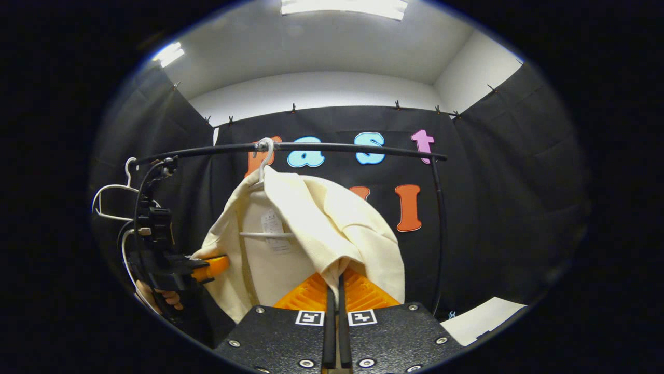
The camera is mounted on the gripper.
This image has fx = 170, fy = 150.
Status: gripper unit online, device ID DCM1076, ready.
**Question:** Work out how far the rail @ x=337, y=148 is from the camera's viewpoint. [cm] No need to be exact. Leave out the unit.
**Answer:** 33

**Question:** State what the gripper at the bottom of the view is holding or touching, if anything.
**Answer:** The gripper is holding the edge of a cream-coloured garment.

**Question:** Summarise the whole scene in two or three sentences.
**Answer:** A cream garment hangs on a white hanger from a black rail, and a gripper with orange fingers reaches towards it from the bottom of the view. Another device with an orange tip is at the garment's left side, near an empty white hanger. Colourful cut-out letters decorate the black backdrop behind the rail.

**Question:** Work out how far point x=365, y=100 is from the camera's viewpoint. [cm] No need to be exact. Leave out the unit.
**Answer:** 179

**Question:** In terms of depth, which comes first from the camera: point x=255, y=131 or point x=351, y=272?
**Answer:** point x=351, y=272

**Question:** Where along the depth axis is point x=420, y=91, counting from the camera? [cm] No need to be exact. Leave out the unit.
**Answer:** 185

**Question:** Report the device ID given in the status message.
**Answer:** The device ID is DCM1076.

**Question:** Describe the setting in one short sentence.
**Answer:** It is an indoor space with black cloth hung around it, pale walls above and bright ceiling lights.

